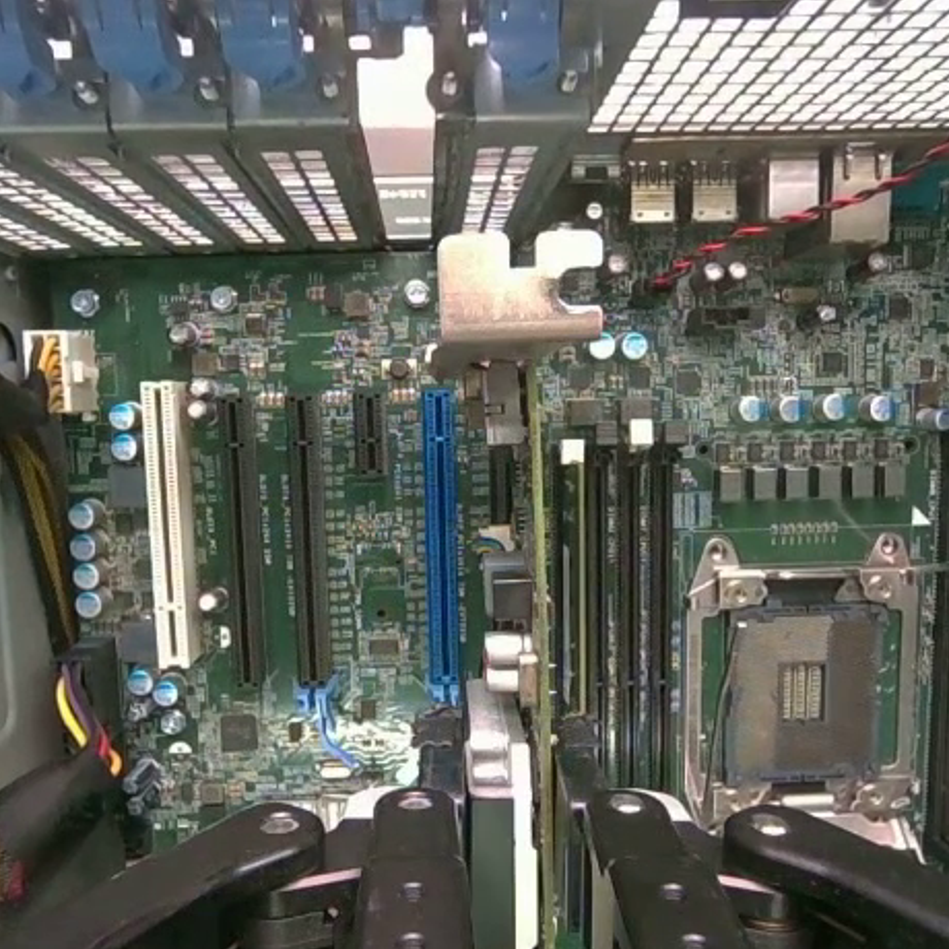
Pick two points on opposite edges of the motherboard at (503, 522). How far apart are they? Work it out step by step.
True span ≈ 27.2 cm
Endpoints: (76, 532), (940, 513)
Span in the image = √((940 - 76)² + (532 - 513)²) = 864 px
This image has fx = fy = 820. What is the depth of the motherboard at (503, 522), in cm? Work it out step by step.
Depth = focal length × true span / span in the image = 820 × 27.2 / 864 = 25.8 cm
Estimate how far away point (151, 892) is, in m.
0.089
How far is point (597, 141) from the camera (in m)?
0.212
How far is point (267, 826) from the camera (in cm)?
10.2
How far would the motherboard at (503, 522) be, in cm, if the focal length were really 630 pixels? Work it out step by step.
Depth = focal length × true span / span in the image = 630 × 27.2 / 864 = 19.8 cm
